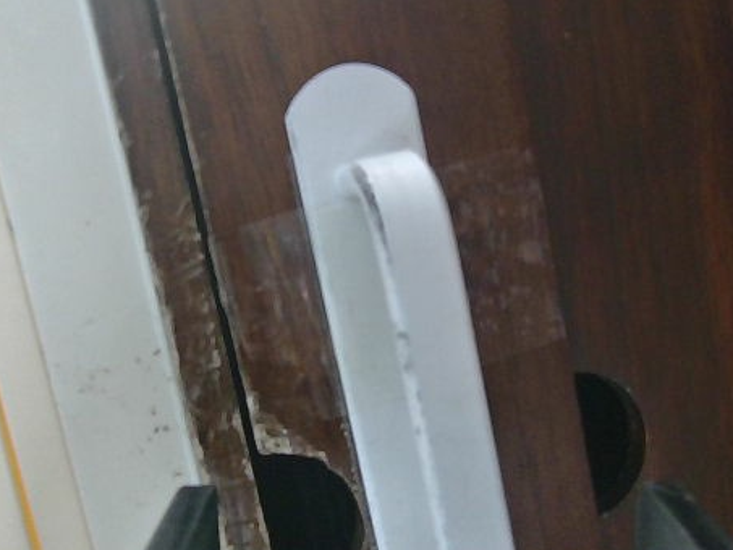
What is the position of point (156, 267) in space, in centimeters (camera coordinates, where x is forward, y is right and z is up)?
(17.0, -4.7, 0.2)

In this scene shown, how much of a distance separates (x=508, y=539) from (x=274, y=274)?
0.074m

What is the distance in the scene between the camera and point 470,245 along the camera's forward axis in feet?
0.576

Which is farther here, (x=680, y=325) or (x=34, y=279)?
(x=680, y=325)

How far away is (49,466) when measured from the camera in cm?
17.4

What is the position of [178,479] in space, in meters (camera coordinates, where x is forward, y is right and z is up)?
(0.179, -0.045, -0.049)

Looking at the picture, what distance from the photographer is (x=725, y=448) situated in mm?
202

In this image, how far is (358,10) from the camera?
0.170 m

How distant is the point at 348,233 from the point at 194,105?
43 millimetres

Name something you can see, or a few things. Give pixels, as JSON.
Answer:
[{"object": "handle", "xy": [406, 405]}]

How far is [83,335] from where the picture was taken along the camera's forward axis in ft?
0.570

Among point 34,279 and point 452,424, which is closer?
point 452,424

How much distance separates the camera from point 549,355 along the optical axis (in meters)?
0.181

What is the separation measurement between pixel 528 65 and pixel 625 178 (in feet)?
0.126

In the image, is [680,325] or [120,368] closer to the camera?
[120,368]

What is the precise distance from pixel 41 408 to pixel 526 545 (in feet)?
0.394

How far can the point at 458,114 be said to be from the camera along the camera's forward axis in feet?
0.574

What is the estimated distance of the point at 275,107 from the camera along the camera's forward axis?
16.7cm
